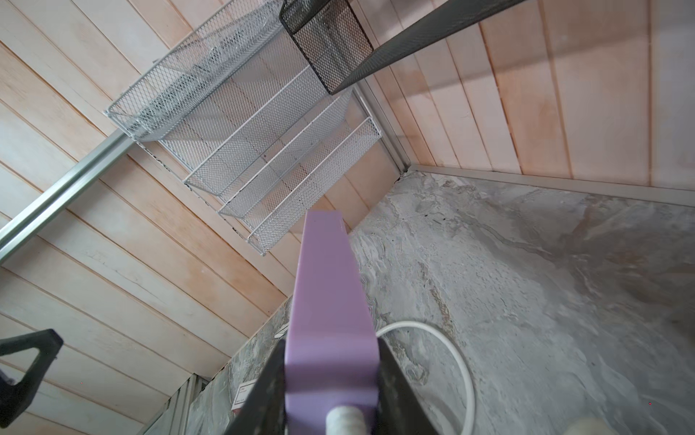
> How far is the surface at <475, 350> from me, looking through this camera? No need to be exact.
265 millimetres
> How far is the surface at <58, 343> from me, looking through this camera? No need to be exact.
190 millimetres
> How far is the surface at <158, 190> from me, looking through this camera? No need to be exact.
497 millimetres
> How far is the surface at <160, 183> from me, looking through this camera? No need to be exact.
495 millimetres
